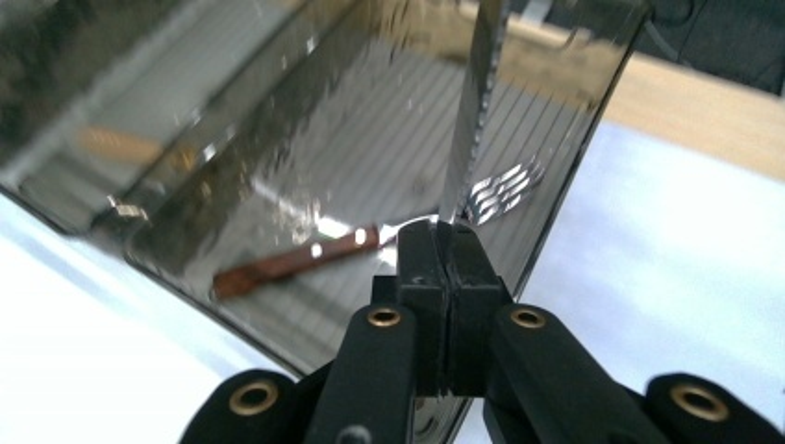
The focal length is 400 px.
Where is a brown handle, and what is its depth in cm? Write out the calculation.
Position in the image: (236, 282)
Edges: (213, 289), (379, 236)
Apparent span = √((379 − 213)² + (289 − 236)²) = 174 px
Real span ≈ 10.0 cm
Depth = focal length × real span / apparent span = 400 × 10.0 / 174 = 23.0 cm
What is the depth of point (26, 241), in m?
0.261
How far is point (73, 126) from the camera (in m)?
0.298
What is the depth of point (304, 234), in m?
0.253
